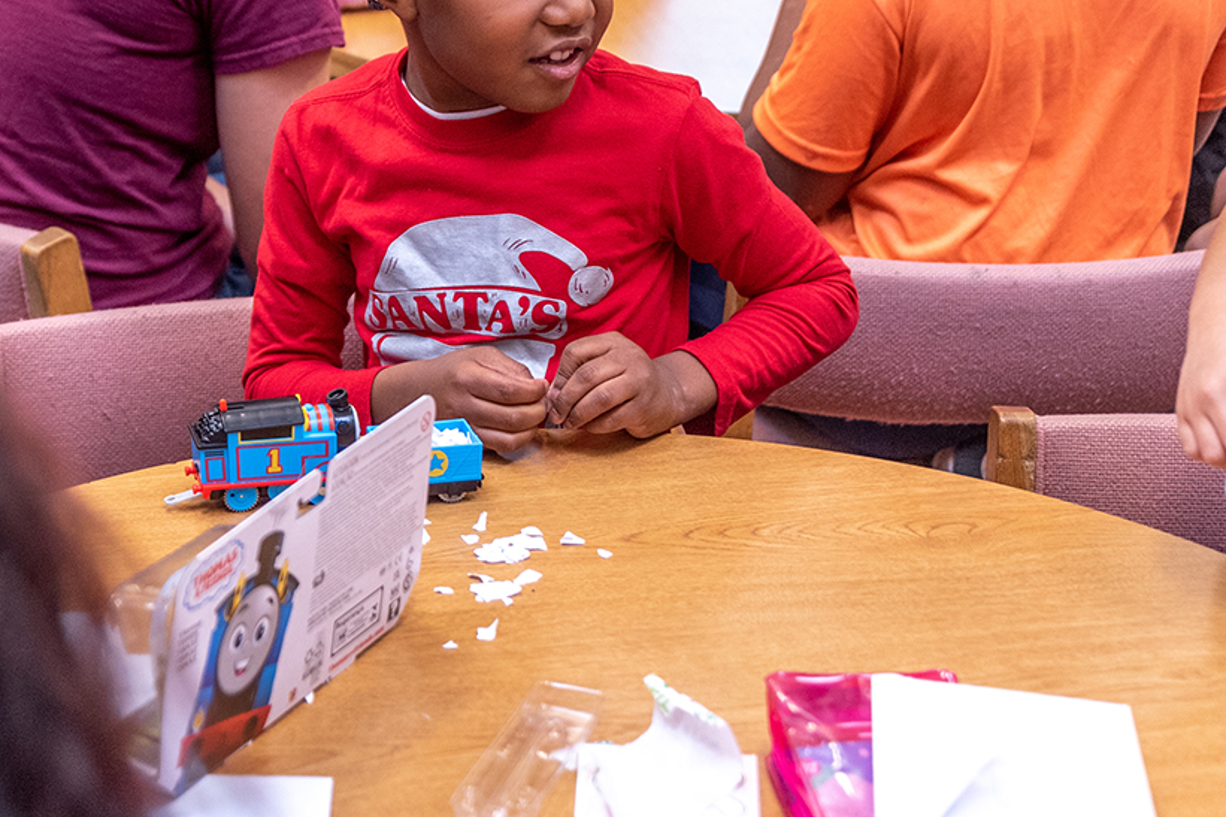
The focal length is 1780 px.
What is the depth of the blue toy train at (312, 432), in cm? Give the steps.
Edges: (191, 457), (482, 442)
True size ≈ 20.3 cm
Size in the image = √((482 − 191)² + (457 − 442)²) = 291 px
Distance = focal length × true size ÷ size in the image = 1780 × 20.3 ÷ 291 = 124.2 cm
